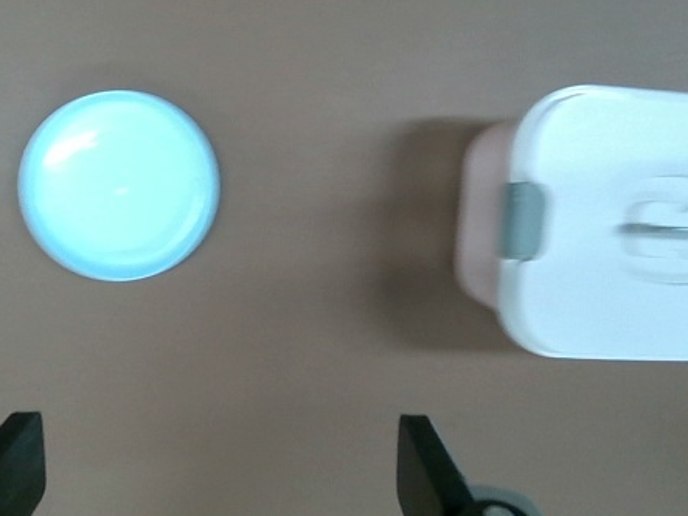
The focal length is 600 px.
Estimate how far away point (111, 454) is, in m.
0.629
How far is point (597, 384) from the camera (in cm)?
71.0
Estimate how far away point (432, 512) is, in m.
0.120
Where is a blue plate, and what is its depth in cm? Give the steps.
Location: (120, 168)
Opposite edges: (19, 185), (218, 185)
Apparent size = 218 - 19 = 199 px
Physical size ~ 19.3 cm
Distance from the camera = focal length * physical size / apparent size = 600 * 19.3 / 199 = 58.2 cm
